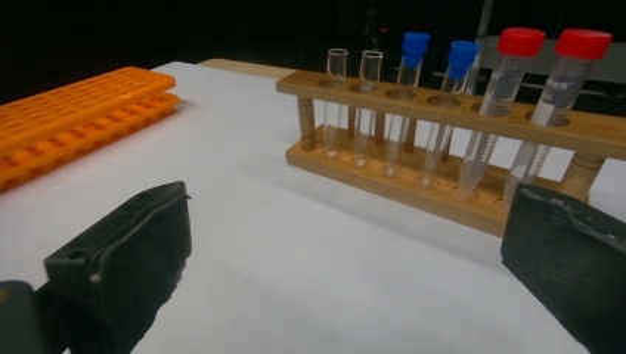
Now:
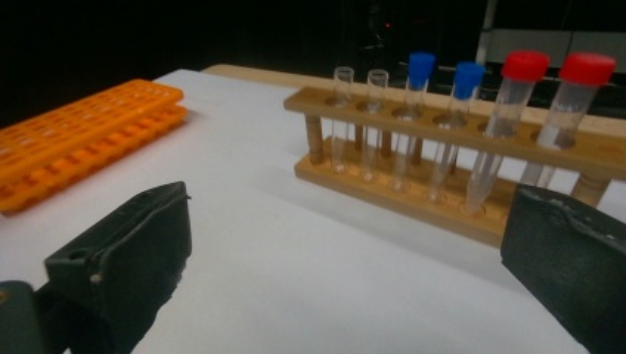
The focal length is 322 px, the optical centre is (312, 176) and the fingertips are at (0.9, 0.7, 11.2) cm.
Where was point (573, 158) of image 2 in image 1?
[568, 135]
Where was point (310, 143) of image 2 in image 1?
[302, 128]
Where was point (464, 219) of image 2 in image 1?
[456, 203]
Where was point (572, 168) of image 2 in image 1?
[566, 148]
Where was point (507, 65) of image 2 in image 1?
[502, 40]
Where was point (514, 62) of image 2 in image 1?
[509, 36]
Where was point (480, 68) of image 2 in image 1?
[475, 45]
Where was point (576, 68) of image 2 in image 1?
[572, 42]
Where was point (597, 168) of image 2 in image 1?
[591, 146]
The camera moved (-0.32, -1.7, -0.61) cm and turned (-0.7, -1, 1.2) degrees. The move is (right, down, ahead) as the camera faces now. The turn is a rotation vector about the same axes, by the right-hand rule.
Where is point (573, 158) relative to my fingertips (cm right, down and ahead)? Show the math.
In image 1: (568, 135)
Lens distortion: small
Without the rotation = (568, 135) rotated by (0.7, 1, -1.2) degrees = (577, 125)
Parallax in y = 125 − 158 = -33 px
Pixels from centre = 125 − 176 = -51 px
Depth = (focal length × move down − pixels from centre × move ahead) ÷ parallax = (322 × (-1.7) − (-51) × (-0.61)) ÷ (-33) = (-547.4 − 31.11) ÷ (-33) = -578.51 ÷ (-33) = 17.5 cm
Right of the camera = (x − centre x) × depth ÷ focal length = (573 − 312) × 17.5 ÷ 322 = 14.2 cm
Down from the camera = (y − centre y) × depth ÷ focal length = (158 − 176) × 17.5 ÷ 322 = -1.0 cm
From the fingertips = (right, down, depth) − fingertips = (14.2, -1.0, 17.5) − (0.9, 0.7, 11.2) = (13.3, -1.7, 6.3) cm
Would the fingertips close on that exact spot? no
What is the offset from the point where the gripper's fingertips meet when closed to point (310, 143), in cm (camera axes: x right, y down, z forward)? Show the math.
In image 1: (302, 128)
Lens distortion: small
Without the rotation = (302, 128) rotated by (0.7, 1, -1.2) degrees = (307, 124)
Parallax in y = 124 − 143 = -19 px
Pixels from centre = 124 − 176 = -52 px
Depth = (focal length × move down − pixels from centre × move ahead) ÷ parallax = (322 × (-1.7) − (-52) × (-0.61)) ÷ (-19) = (-547.4 − 31.72) ÷ (-19) = -579.12 ÷ (-19) = 30.5 cm
Right of the camera = (x − centre x) × depth ÷ focal length = (310 − 312) × 30.5 ÷ 322 = -0.2 cm
Down from the camera = (y − centre y) × depth ÷ focal length = (143 − 176) × 30.5 ÷ 322 = -3.1 cm
From the fingertips = (right, down, depth) − fingertips = (-0.2, -3.1, 30.5) − (0.9, 0.7, 11.2) = (-1.1, -3.8, 19.3) cm
Would the fingertips close on that exact spot? no
